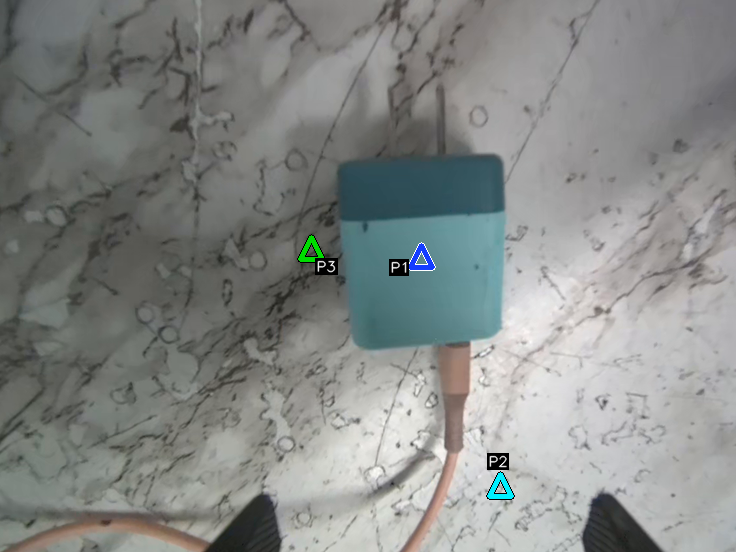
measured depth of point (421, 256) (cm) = 10.0
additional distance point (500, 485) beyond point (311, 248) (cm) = 2.1
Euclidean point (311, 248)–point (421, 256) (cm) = 3.7
